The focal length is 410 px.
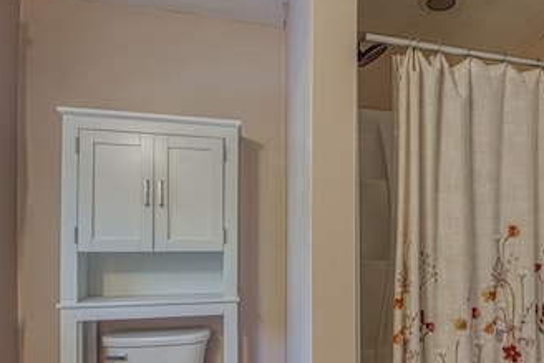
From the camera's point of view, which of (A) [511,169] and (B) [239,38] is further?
(B) [239,38]

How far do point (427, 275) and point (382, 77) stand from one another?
1.47m

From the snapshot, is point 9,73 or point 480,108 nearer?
point 480,108

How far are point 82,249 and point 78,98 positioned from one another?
723mm

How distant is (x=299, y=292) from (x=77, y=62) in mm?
1531

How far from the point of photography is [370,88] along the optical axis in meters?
2.40

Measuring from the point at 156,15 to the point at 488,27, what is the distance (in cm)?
167

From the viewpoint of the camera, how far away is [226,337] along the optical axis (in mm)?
1838

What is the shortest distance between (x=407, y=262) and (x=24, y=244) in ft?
5.51

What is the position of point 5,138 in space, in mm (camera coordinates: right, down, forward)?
(-1043, -148, 2032)

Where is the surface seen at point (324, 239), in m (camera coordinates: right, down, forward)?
(0.15, 0.16, 1.11)

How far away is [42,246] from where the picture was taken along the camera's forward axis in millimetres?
2072

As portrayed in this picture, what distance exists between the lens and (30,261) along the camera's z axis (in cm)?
205

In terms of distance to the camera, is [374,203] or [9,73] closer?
[374,203]

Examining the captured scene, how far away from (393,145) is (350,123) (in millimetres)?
315

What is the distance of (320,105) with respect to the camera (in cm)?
116

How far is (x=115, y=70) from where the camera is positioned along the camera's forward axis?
2.23 meters

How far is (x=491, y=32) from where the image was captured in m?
2.13

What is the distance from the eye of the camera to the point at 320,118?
3.79ft

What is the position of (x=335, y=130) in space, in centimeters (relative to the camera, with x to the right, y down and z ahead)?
(19, -14, 115)

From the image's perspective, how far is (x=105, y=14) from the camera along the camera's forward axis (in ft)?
7.45

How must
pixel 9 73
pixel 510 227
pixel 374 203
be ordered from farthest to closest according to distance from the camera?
pixel 9 73
pixel 374 203
pixel 510 227

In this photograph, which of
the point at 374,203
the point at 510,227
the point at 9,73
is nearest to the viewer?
the point at 510,227
